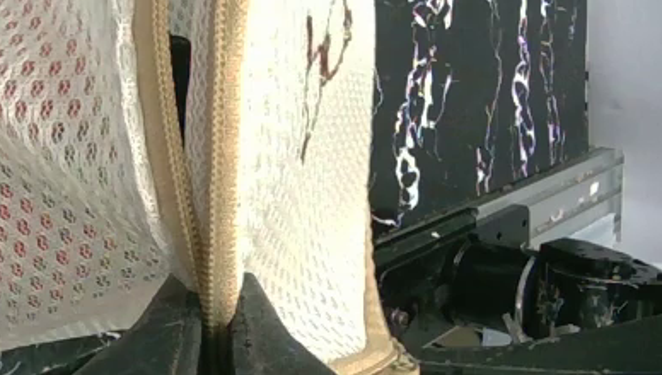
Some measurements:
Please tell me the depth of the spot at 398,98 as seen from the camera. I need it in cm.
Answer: ~49.0 centimetres
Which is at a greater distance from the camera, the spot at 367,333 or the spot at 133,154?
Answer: the spot at 367,333
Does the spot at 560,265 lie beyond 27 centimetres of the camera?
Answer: yep
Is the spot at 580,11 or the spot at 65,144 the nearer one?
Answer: the spot at 65,144
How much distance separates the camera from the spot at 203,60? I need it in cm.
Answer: ~11.2 centimetres
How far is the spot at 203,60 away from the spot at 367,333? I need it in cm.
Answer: ~10.9 centimetres
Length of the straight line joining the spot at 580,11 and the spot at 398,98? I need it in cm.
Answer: ~27.1 centimetres
